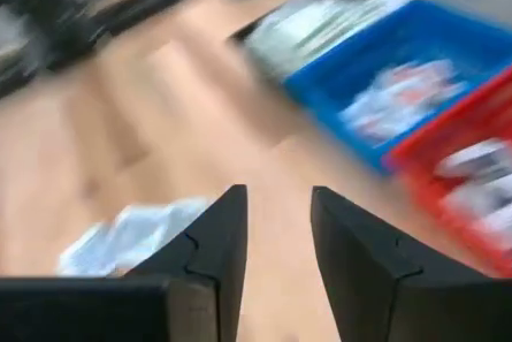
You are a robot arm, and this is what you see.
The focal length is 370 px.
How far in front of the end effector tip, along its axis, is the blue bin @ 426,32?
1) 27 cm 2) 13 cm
1
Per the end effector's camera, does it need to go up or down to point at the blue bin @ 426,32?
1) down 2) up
2
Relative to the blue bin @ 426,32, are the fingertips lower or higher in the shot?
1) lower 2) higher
1
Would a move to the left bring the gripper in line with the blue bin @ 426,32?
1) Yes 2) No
2
